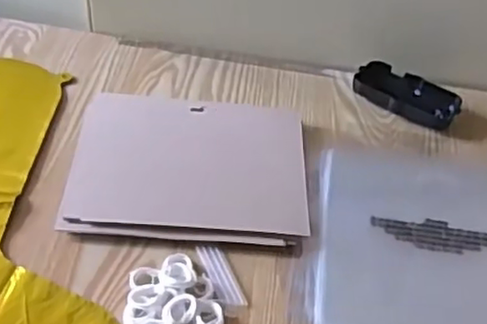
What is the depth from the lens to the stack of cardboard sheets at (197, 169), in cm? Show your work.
Edge pixels: (71, 164), (307, 178)
Real size parallel to the image plane ≈ 21.8 cm
Size in the image = √((307 − 71)² + (178 − 164)²) = 236 px
Focal length ≈ 650 px
Distance = focal length × real size / size in the image = 650 × 21.8 / 236 = 60.0 cm
